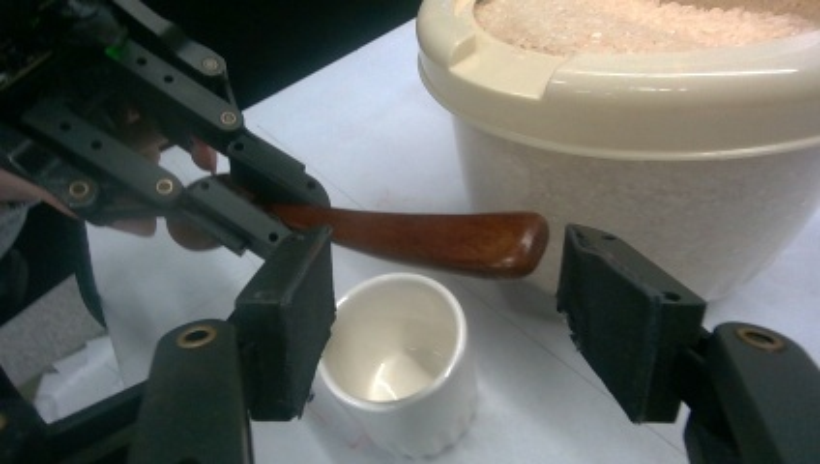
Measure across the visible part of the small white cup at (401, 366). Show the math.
Actual span ~ 5.8 cm
Edges: (325, 380), (469, 354)
Span in pixels = sqrt((469 - 325)**2 + (380 - 354)**2) = 146 px
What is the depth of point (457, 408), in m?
0.180
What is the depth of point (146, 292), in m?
0.320
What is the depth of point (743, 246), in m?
0.169
